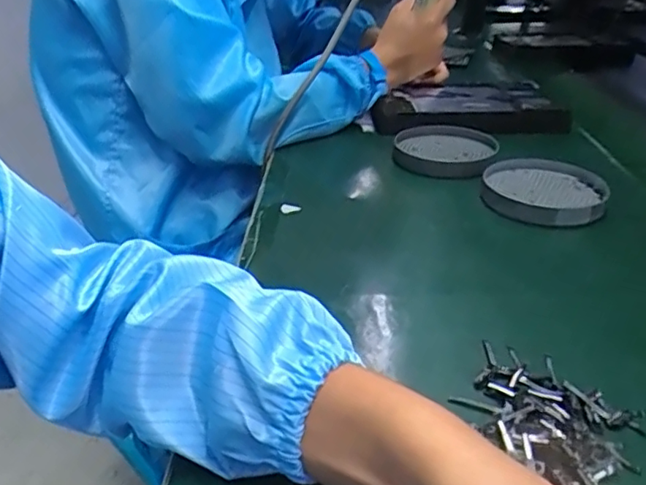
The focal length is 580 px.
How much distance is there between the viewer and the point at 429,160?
0.62 meters

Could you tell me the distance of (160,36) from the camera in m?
0.61

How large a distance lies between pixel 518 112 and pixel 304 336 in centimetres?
63.2

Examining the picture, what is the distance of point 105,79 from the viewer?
696 millimetres

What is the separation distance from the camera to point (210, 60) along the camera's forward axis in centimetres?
63.9

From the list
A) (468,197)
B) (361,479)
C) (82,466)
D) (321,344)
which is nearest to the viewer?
(361,479)

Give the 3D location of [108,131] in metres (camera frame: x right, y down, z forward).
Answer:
(-0.270, -0.139, 0.725)

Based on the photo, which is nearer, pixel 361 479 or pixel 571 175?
pixel 361 479

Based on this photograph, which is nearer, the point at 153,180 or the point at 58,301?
the point at 58,301

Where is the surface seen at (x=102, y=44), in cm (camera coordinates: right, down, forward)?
(-25.7, -23.2, 67.1)

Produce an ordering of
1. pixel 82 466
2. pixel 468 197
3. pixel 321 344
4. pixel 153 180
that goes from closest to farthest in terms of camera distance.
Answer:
1. pixel 321 344
2. pixel 468 197
3. pixel 153 180
4. pixel 82 466

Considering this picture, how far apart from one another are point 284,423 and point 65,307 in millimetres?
131

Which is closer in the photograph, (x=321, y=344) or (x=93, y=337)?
(x=321, y=344)

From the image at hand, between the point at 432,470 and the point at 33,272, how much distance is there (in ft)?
0.69

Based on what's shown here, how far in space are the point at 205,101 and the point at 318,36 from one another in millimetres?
469

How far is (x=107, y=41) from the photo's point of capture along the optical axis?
26.25 inches

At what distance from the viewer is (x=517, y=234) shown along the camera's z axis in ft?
1.78

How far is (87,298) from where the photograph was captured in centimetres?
30.6

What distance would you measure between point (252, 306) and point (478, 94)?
2.168 feet

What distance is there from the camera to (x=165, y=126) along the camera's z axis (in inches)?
26.98

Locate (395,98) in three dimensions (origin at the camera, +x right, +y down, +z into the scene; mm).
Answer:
(104, -206, 820)

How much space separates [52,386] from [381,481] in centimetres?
18.4

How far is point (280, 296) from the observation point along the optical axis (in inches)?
10.79
